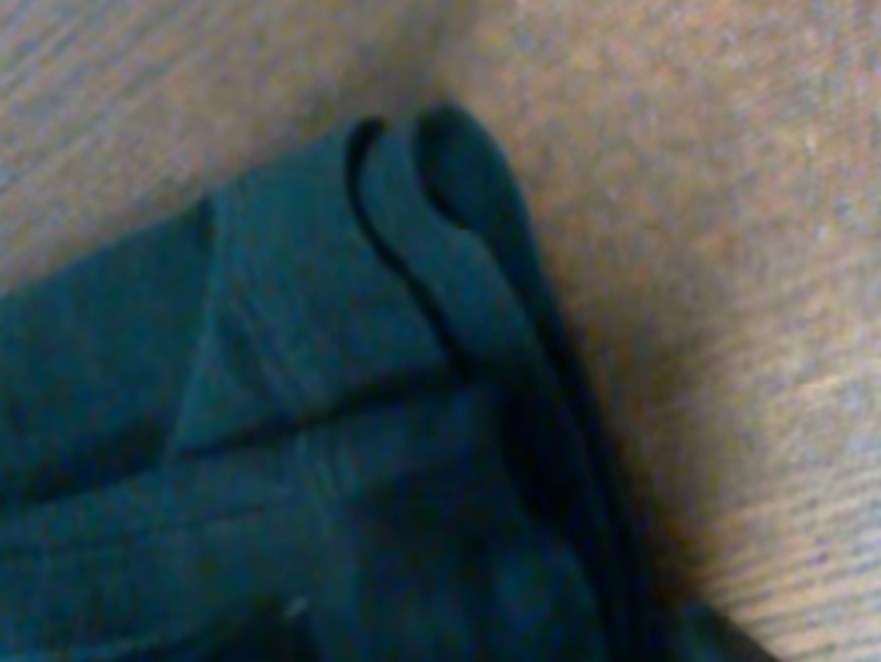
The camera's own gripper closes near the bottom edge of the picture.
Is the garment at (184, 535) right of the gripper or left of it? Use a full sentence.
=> Horizontally, the garment at (184, 535) is offset from the gripper to the left.
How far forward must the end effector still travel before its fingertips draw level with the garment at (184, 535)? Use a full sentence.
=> The approach depth from the fingertips to the garment at (184, 535) is about 1.7 cm.
